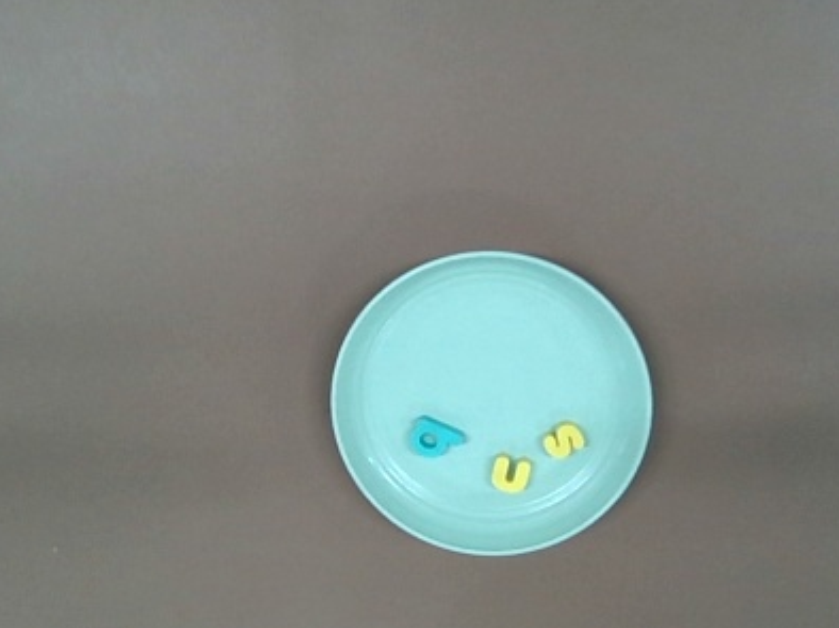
the blue plate near (488, 354) distance from viewpoint = 0.525 m
breadth of the blue plate near (488, 354) = 0.199 m
